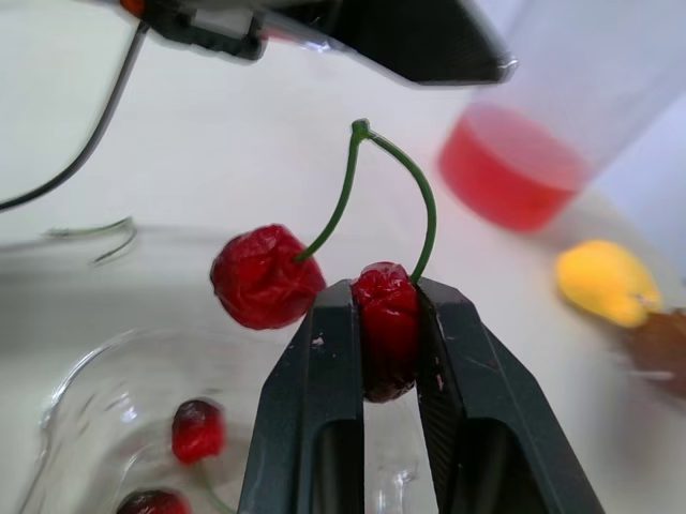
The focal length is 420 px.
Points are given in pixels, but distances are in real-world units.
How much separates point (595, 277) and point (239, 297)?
0.38 meters

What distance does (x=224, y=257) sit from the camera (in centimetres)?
10.3

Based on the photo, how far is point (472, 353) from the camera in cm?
6.7

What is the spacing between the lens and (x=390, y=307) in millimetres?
82

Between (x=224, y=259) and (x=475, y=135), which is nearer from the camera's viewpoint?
(x=224, y=259)

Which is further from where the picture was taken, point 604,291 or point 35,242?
point 604,291

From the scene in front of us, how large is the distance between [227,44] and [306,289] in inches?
2.87

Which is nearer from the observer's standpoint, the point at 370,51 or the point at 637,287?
the point at 370,51

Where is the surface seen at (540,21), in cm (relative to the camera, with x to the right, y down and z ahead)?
(16.8, -20.3, 36.1)

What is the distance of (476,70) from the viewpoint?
0.10 meters

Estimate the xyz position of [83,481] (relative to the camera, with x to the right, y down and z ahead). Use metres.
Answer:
(-0.124, 0.106, 0.197)

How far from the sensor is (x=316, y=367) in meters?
0.07

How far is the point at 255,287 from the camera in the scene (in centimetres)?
10.1

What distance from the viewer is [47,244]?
26.9cm

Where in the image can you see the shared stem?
(426,193)

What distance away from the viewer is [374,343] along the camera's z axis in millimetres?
82

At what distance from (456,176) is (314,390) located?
0.44 meters

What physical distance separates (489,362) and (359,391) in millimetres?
21
